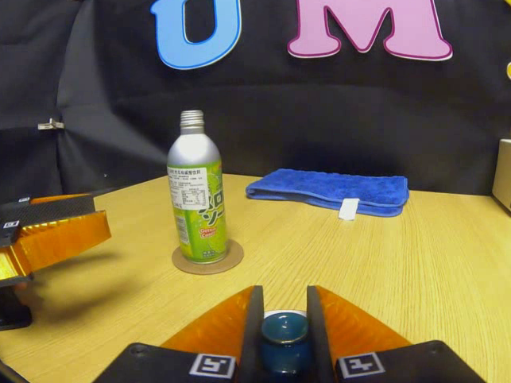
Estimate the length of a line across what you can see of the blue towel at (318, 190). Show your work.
Physical size ≈ 37.0 cm
Edge pixels: (247, 186), (407, 197)
Size in the image = √((407 − 247)² + (197 − 186)²) = 160 px
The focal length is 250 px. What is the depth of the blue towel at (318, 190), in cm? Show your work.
Depth = focal length × physical size / size in the image = 250 × 37.0 / 160 = 57.8 cm
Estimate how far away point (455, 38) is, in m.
0.385
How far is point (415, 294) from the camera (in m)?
0.221
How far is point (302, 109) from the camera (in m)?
0.601
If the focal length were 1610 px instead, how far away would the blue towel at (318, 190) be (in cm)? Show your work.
Depth = focal length × physical size / size in the image = 1610 × 37.0 / 160 = 372.3 cm
